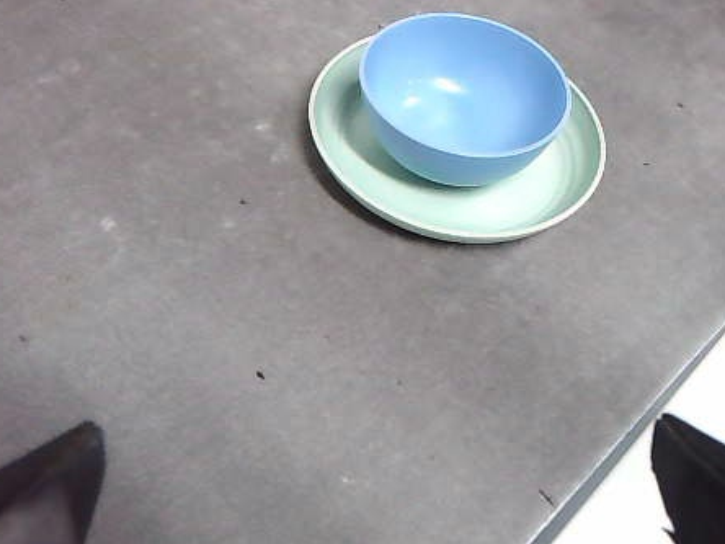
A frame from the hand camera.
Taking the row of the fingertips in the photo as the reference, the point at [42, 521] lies below it.
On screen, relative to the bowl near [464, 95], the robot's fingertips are lower.
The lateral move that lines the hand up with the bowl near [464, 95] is 5.8 cm to the right.
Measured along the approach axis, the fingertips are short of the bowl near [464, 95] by 43.1 cm.
